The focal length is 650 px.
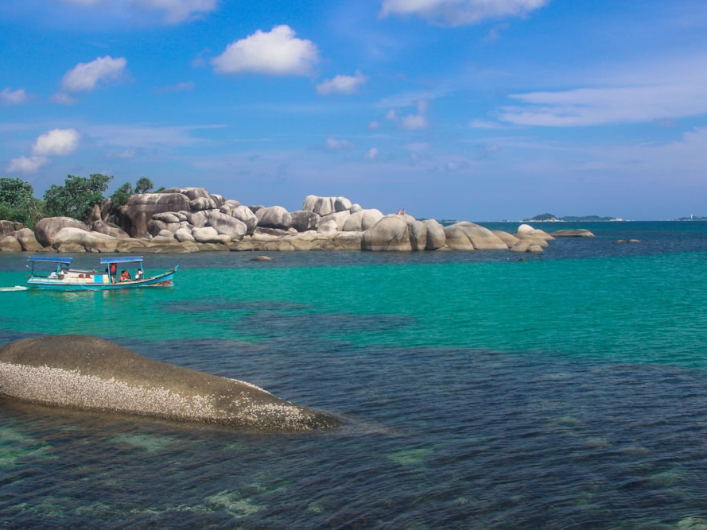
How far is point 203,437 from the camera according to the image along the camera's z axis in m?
10.8

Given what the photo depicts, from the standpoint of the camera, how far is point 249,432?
11004 millimetres

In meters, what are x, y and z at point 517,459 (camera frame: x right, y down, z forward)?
(2.49, 2.97, 10.01)

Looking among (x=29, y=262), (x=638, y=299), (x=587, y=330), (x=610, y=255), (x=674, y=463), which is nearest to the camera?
(x=674, y=463)

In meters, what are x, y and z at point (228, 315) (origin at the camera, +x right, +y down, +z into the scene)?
(-5.18, 2.08, 26.95)

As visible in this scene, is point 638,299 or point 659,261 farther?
point 659,261

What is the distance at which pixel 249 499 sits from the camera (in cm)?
859

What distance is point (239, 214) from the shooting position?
76798mm

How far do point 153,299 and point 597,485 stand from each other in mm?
27785

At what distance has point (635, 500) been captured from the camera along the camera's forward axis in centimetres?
864

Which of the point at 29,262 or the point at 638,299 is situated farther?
the point at 29,262

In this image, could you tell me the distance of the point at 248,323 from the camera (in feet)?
80.2

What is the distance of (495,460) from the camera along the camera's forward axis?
9982 mm

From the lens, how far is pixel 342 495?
8.75m

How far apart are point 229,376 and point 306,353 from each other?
3172 mm

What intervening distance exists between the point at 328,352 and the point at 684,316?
14.6 m

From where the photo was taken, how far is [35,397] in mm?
12606

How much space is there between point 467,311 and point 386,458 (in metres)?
17.6

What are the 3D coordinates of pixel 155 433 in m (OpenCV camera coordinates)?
(-3.36, 2.86, 10.99)

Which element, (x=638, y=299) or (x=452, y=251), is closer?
(x=638, y=299)

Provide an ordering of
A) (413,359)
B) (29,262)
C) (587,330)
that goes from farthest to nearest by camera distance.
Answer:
(29,262) > (587,330) > (413,359)

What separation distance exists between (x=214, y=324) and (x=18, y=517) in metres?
16.2

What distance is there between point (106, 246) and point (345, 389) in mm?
61066
